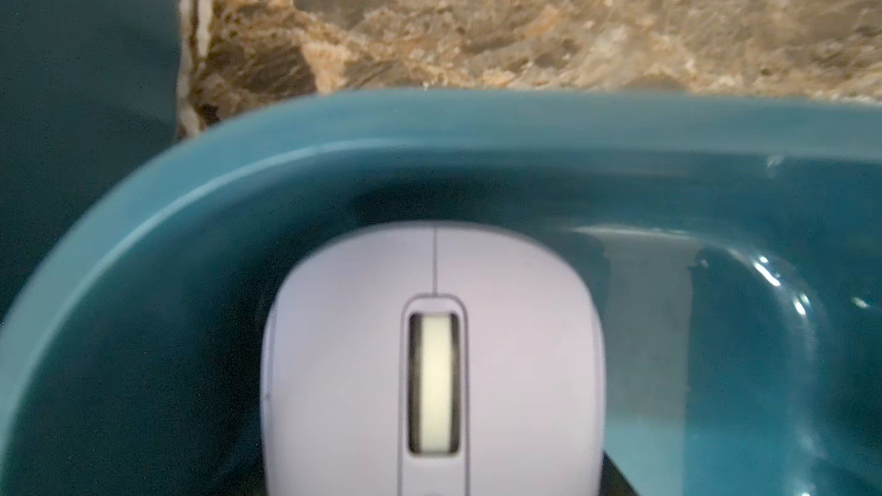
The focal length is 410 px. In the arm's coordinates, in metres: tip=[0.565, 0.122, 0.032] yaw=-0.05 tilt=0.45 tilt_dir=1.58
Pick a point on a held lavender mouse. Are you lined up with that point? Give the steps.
Held lavender mouse: pixel (433, 386)
Going straight down, the gripper lands at: (435, 446)
Offset right in the image ≈ 0.001 m
Offset up in the image ≈ 0.026 m
Image right, in the arm's axes = (cos(yaw), sin(yaw)) = (cos(-0.05), sin(-0.05)) = (0.999, -0.050)
Image up, in the arm's axes = (-sin(yaw), cos(yaw)) = (0.050, 0.999)
Move = offset right × image right + offset up × image up = 0.001 × (0.999, -0.050) + 0.026 × (0.050, 0.999) = (0.002, 0.026) m
New position = tip + move = (0.565, 0.122) + (0.002, 0.026) = (0.567, 0.148) m
Length of the move = √(0.002² + 0.026²) = 0.026 m
Lined up (within 0.02 m)? 0.026 ≥ 0.02, so no
